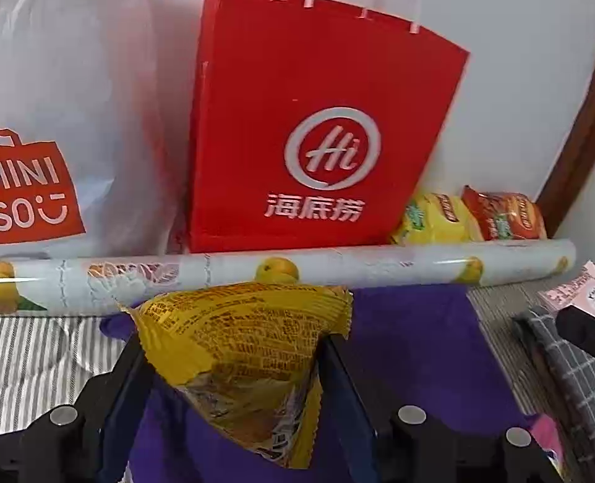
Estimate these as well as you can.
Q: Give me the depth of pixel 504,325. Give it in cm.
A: Around 44.7 cm
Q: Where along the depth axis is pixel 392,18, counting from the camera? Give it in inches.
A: Around 14.0 in
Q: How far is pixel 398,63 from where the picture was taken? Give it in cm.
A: Around 27.4 cm
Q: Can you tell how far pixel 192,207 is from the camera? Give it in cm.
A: Around 33.1 cm
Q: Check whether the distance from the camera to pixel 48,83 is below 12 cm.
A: No
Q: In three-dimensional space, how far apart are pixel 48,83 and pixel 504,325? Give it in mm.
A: Around 545 mm
